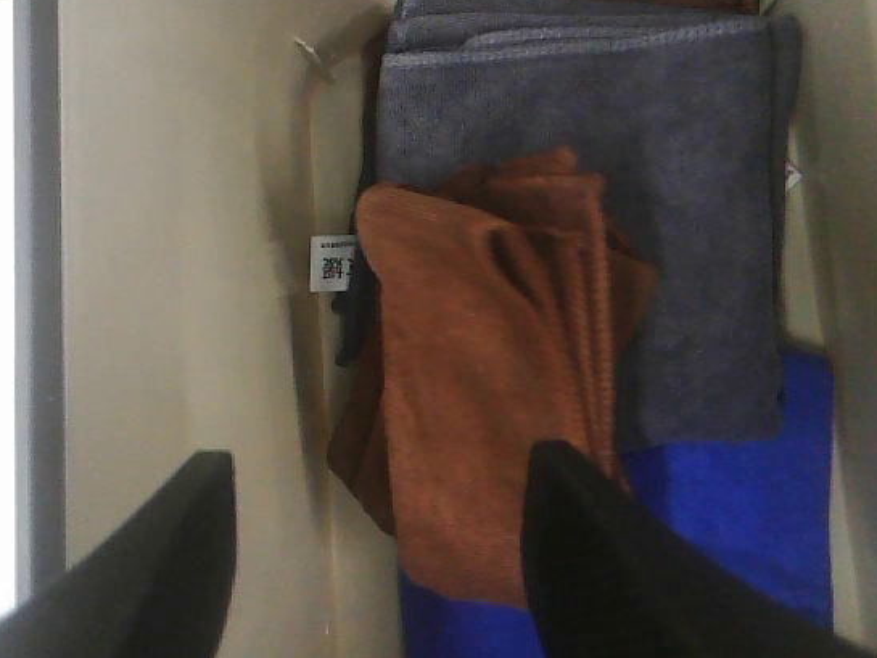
Which way and how far, horizontally and vertically, to line the fingers up with the bright blue cloth at x=726, y=533? Report lengths in centimetres. Roughly is fine. Count right and down as positive.
+14, +12

How far to the side of the end effector does the folded grey-blue towel at x=662, y=147 lie? Report lengths in centimetres. Roughly is fine. Use signs: + is right.
+12

How distant is the small white label at x=329, y=266 from the gripper fingertips? Report lengths in centimetres. Roughly is fine.
25

Forward distance along the gripper's pointing direction, fingertips to the folded grey-blue towel at x=662, y=147? Report lengths in centimetres. Roughly is fine.
21

How far away along the pointing direction is the bright blue cloth at x=726, y=533 from the gripper fingertips? Report lengths in centimetres. Roughly is fine.
15

